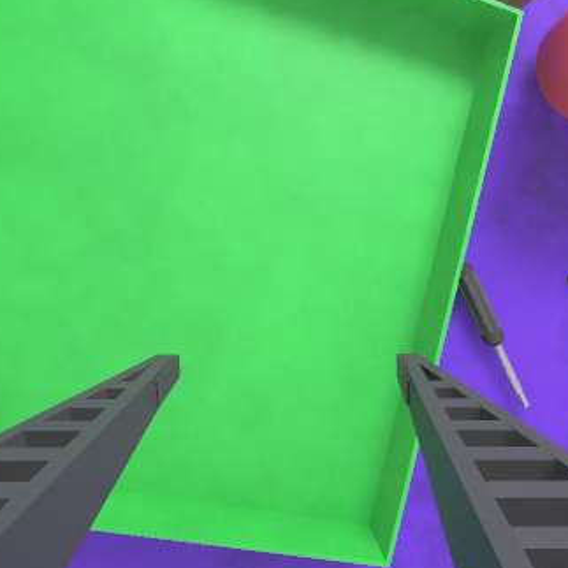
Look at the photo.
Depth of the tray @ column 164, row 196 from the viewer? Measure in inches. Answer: The tray @ column 164, row 196 sits about 9.9 in away.
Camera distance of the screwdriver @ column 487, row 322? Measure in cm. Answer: 26.4 cm.
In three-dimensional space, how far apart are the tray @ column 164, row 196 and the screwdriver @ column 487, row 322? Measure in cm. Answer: Best guess: 18.7 cm.
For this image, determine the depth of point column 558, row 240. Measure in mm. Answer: About 278 mm.
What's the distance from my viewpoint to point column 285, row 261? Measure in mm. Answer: 259 mm or so.
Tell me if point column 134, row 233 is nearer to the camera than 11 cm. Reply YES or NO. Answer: NO
